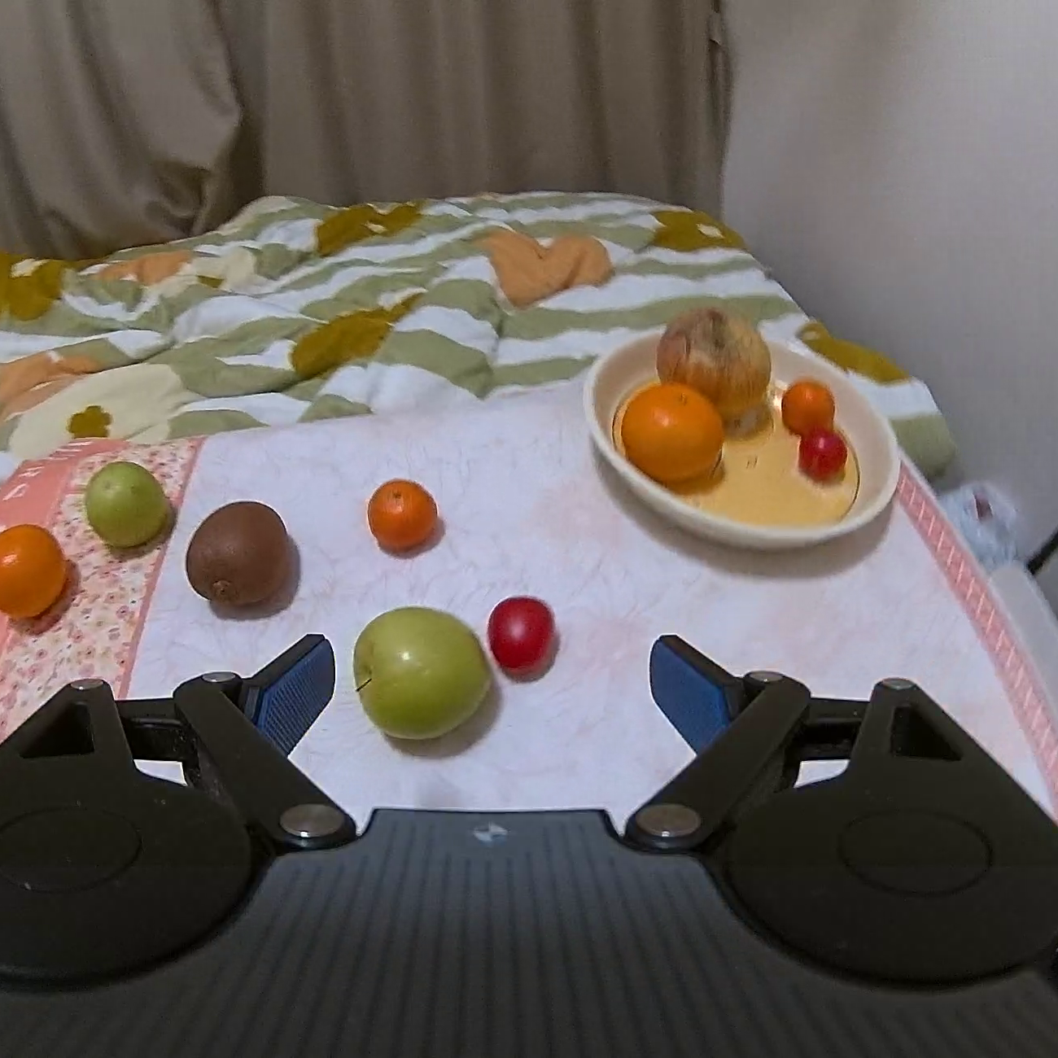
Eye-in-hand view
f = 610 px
Which has less clearance from the photo's bottom edge, the small red fruit @ (825, 453) or the green apple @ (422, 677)?

The green apple

If the small red fruit @ (825, 453) and the green apple traded places in a tray, with the small red fruit @ (825, 453) moving to where the green apple is, which way in the image would the small red fruit @ (825, 453) move, left or right?

Left

Suppose the green apple gets carried past the small red fruit @ (825, 453) to its far side. Would it go right or left across the image?

Right

If the image is covered over from the bottom upward, is the green apple hidden before the small red fruit @ (825, 453)?

Yes

